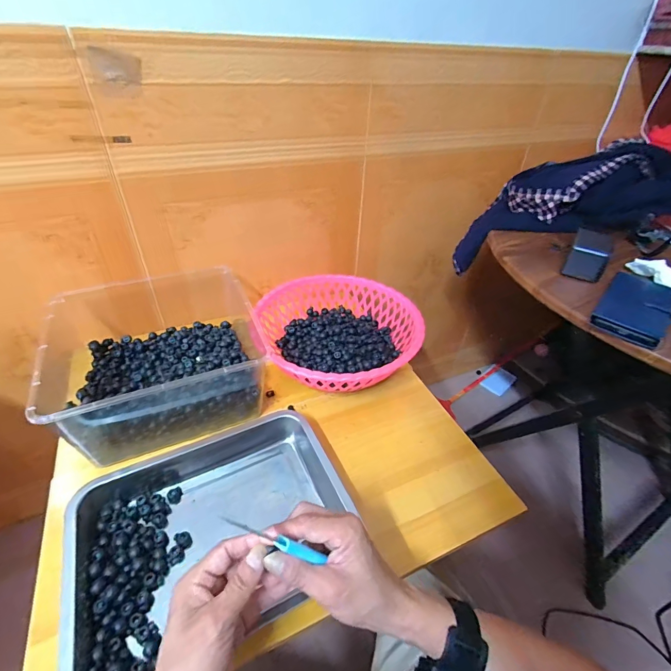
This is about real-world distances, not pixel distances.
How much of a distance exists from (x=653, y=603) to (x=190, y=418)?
1.149 m

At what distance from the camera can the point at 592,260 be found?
531mm

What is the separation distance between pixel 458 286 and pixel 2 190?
98.5 centimetres

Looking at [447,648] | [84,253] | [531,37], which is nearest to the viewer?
[447,648]

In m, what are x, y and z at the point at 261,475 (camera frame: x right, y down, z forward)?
(-0.106, 0.201, 0.536)

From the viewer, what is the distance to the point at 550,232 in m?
0.697

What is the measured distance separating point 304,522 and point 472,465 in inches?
12.88

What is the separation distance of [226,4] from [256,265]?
3.223ft

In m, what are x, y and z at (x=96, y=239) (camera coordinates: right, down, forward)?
(-0.410, -0.165, 0.636)

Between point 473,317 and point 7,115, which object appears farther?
point 473,317

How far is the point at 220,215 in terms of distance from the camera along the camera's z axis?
697 millimetres

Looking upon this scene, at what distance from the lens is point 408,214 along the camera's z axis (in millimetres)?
912

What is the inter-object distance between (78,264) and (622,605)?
4.641 ft

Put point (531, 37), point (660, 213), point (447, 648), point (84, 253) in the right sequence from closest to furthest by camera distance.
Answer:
1. point (447, 648)
2. point (84, 253)
3. point (660, 213)
4. point (531, 37)

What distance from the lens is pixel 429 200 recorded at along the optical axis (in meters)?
0.892

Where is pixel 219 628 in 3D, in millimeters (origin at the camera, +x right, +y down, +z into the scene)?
(-88, 221, 284)

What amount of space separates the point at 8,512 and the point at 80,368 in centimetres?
49.9

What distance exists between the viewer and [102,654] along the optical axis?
0.371 meters

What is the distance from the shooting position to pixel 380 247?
0.942 metres

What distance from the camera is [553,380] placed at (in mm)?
1337

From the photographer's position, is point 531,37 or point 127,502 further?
point 531,37

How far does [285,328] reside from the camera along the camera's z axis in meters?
0.739

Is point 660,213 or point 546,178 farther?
point 660,213
